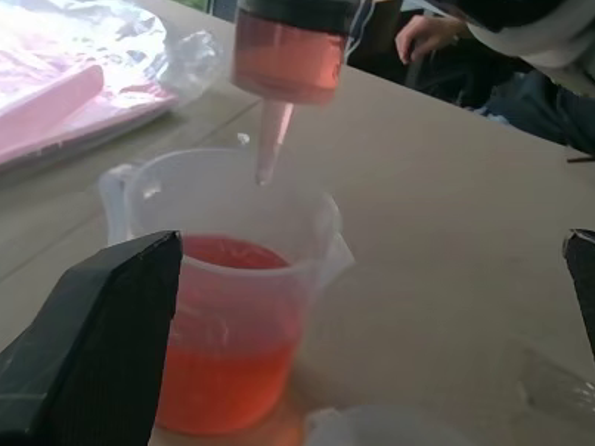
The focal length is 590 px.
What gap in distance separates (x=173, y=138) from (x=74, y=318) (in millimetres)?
444

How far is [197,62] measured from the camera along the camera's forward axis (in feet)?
1.795

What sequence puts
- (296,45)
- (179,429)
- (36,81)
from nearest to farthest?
(296,45), (179,429), (36,81)

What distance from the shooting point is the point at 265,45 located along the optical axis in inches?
8.60

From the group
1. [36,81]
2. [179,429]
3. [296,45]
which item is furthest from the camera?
[36,81]

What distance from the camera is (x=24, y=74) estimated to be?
492 mm

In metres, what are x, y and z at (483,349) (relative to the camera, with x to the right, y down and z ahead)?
(0.114, 0.077, 0.354)

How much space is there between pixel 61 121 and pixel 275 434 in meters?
0.290

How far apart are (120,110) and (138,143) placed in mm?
30

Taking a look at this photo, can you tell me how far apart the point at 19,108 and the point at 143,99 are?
102 mm

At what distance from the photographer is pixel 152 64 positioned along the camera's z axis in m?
0.530

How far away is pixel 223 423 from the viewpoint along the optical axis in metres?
0.274

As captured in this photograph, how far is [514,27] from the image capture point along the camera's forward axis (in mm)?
225

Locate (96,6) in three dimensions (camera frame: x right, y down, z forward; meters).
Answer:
(-0.195, -0.211, 0.579)

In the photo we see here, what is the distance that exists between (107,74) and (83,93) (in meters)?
0.046

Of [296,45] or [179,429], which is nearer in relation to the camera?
[296,45]

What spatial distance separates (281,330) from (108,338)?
0.191m

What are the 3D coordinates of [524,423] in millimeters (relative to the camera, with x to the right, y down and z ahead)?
(124, 109, 313)

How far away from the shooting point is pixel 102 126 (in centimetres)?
45.6

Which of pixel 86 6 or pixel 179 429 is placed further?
pixel 86 6

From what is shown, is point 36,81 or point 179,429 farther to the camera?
point 36,81

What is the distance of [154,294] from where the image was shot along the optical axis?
86mm

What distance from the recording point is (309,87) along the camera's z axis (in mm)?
225
